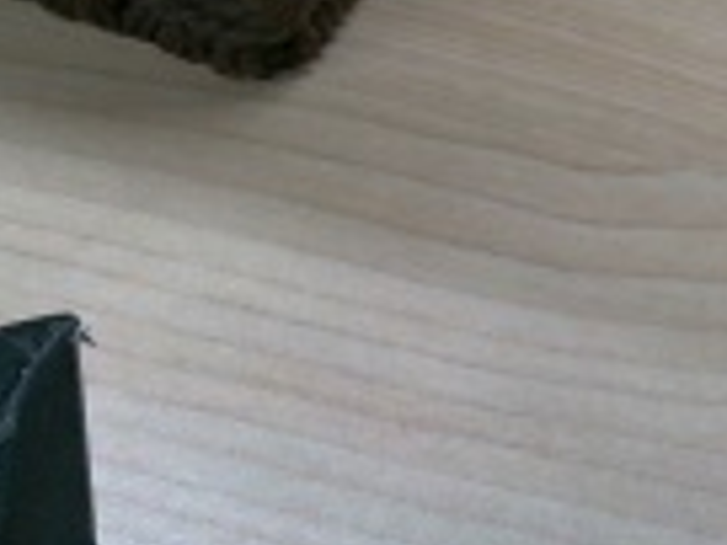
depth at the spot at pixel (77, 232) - 18 centimetres
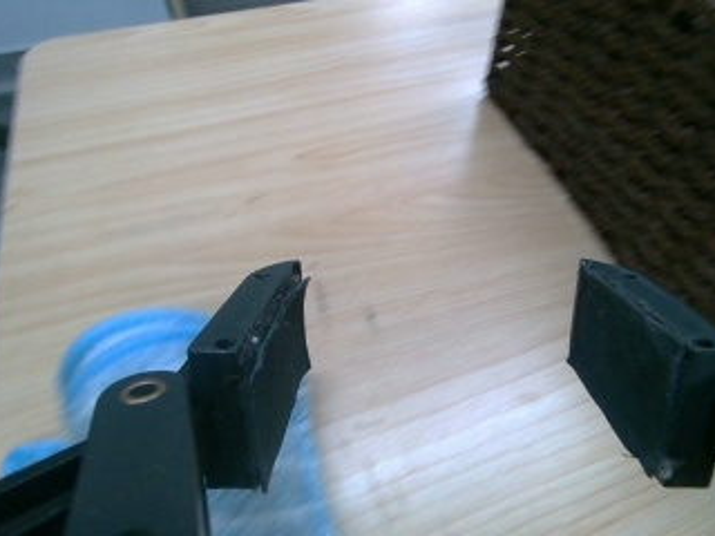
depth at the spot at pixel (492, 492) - 18 centimetres
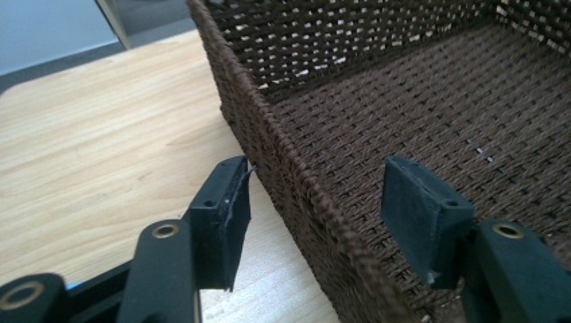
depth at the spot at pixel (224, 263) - 7 centimetres
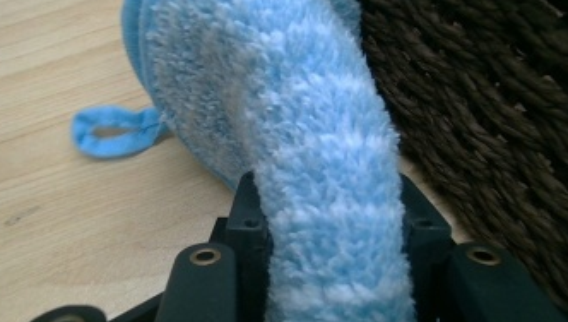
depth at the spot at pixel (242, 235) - 7 centimetres
